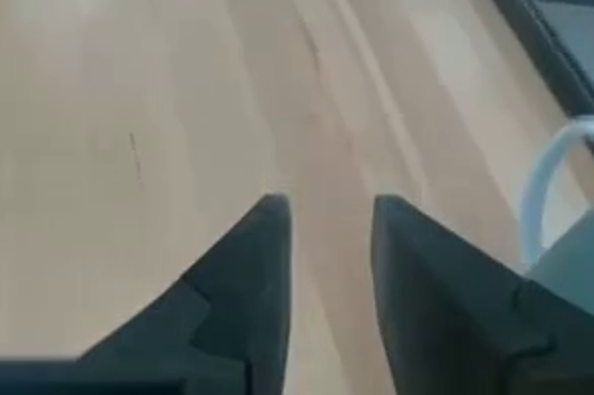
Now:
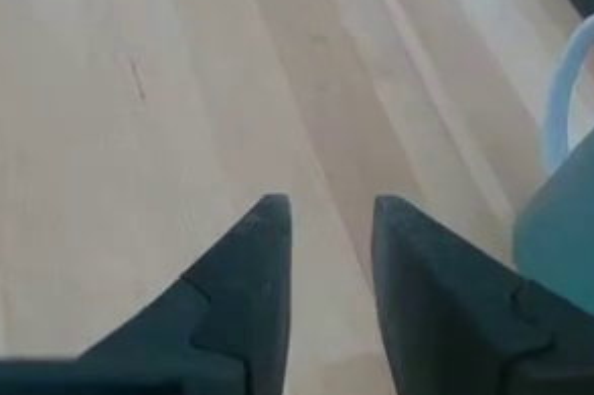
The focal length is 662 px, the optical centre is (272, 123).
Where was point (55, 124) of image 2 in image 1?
[52, 193]
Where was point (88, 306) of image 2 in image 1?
hidden
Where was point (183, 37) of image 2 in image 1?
[180, 111]
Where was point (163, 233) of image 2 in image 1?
hidden
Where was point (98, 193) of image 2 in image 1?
[89, 264]
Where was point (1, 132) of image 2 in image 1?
out of view
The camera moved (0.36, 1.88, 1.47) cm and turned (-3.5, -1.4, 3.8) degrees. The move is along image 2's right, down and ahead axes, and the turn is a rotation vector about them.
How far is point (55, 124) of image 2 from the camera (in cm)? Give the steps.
In image 1: (52, 193)
Lens distortion: small
Corrected for the turn = (52, 193) rotated by (3.5, 1.4, -3.8) degrees = (75, 166)
Disparity in y = 166 - 124 = 42 px
Pixels from centre = 166 - 123 = 43 px
Depth = (focal length * move down - pixels from centre * move ahead) / disparity = (662 * 1.88 - 43 * 1.47) / 42 = (1244.56 - 63.21) / 42 = 1181.35 / 42 = 28.1 cm
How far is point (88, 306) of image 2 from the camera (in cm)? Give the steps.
In image 1: hidden, so can't triangulate
Estimated depth: about 23.6 cm
